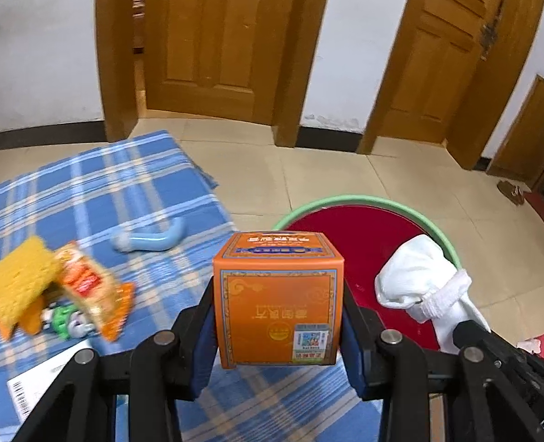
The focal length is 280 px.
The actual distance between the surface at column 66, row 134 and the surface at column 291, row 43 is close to 124.9 cm.
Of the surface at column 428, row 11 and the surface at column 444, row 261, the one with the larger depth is the surface at column 428, row 11.
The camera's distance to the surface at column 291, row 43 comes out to 109.9 cm.
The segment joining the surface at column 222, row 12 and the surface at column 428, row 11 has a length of 111.9 cm.
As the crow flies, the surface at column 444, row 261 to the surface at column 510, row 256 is 152.1 cm.
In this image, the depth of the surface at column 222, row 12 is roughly 110.3 cm.
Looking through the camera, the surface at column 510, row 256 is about 111.2 cm away.
